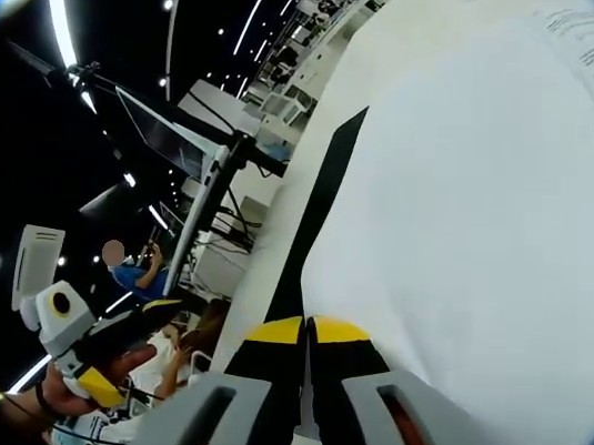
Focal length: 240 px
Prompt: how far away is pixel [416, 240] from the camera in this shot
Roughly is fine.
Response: ~12cm

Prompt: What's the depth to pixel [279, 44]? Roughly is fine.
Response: ~427cm

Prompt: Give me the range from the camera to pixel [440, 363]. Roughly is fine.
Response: ~7cm

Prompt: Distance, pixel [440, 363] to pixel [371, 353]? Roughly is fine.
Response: ~3cm

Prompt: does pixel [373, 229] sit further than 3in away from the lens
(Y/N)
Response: Y

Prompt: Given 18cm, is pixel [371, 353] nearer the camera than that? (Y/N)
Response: Y

